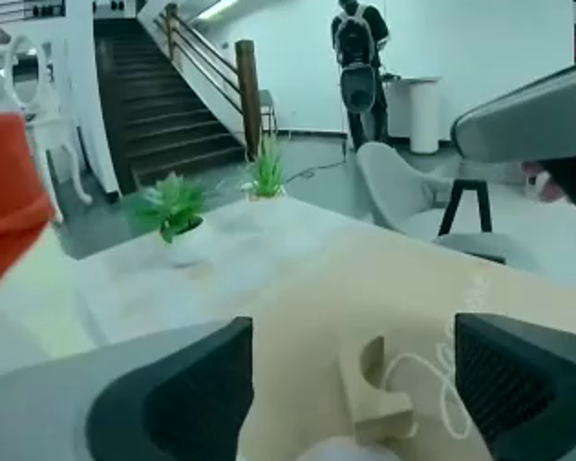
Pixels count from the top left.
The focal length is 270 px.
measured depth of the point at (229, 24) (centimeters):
412.4
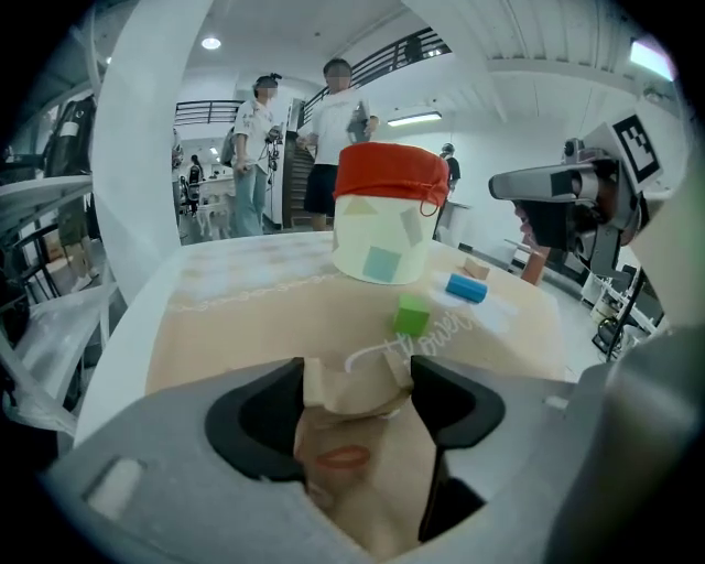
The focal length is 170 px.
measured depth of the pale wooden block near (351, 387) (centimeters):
9.4
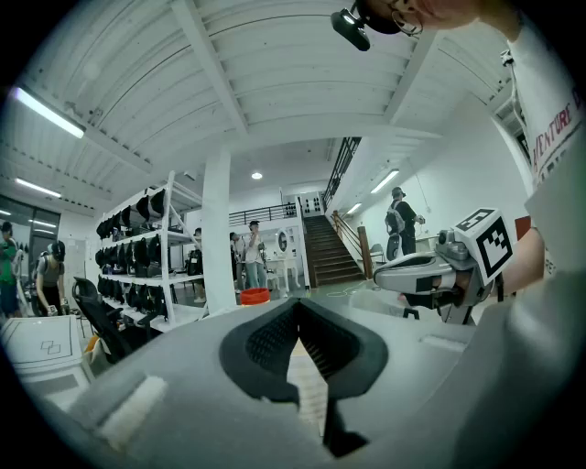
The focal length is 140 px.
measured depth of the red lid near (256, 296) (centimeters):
73.3
